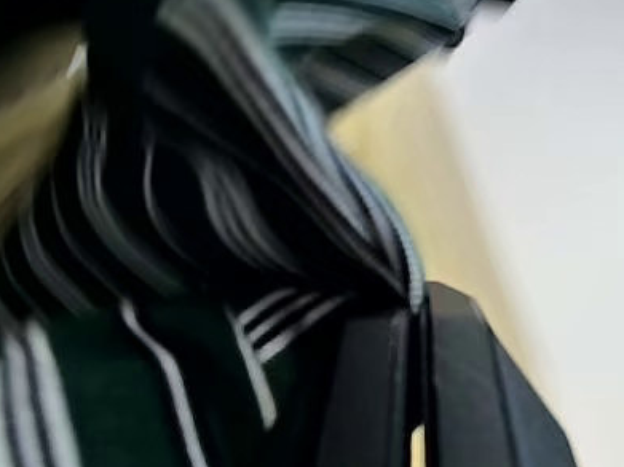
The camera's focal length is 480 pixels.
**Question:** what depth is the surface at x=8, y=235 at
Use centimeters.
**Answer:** About 16 centimeters from the camera.

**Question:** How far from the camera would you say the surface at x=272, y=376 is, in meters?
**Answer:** Maybe 0.10 meters.

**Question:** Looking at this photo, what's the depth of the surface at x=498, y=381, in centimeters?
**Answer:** Approximately 6 centimeters.

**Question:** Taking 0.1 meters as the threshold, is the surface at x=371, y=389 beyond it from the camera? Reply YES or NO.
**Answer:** NO

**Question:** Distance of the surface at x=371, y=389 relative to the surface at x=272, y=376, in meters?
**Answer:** The distance is about 0.04 meters.

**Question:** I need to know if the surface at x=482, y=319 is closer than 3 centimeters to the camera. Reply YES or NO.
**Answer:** NO

